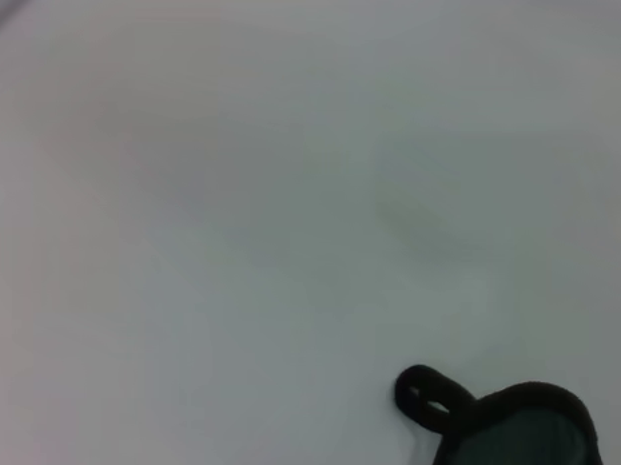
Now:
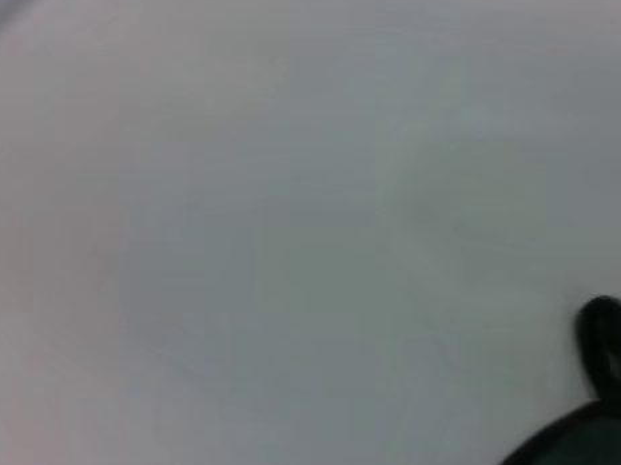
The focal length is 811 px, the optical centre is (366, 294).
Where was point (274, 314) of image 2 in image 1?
[351, 176]
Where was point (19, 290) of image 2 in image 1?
[150, 153]
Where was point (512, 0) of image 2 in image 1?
out of view
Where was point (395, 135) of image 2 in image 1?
[442, 48]
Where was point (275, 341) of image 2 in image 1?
[353, 195]
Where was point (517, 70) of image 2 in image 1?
[538, 1]
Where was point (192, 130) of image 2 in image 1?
[278, 39]
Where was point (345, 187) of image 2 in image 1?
[403, 86]
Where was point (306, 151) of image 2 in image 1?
[370, 58]
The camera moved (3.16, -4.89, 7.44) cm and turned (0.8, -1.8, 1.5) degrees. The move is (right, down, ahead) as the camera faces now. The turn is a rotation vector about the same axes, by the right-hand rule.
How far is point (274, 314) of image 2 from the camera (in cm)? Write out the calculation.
Match in image 1: (351, 176)
Lens distortion: small
With the camera's turn undone = (351, 176) rotated by (-0.8, 1.8, -1.5) degrees = (374, 188)
Parallax in y = 188 − 314 = -126 px
Pixels from centre = 188 − 294 = -106 px
Depth = (focal length × move down − pixels from centre × move ahead) / parallax = (811 × (-4.89) − (-106) × 7.44) / (-126) = (-3965.79 − (-788.64)) / (-126) = -3177.15 / (-126) = 25.2 cm
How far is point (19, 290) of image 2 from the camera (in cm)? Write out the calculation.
Match in image 1: (150, 153)
Lens distortion: small
With the camera's turn undone = (150, 153) rotated by (-0.8, 1.8, -1.5) degrees = (174, 171)
Parallax in x = 174 − 19 = 155 px
Pixels from centre = 174 − 366 = -192 px
Depth = (focal length × move right − pixels from centre × move ahead) / parallax = (811 × 3.16 − (-192) × 7.44) / 155 = (2562.76 − (-1428.48)) / 155 = 3991.24 / 155 = 25.7 cm
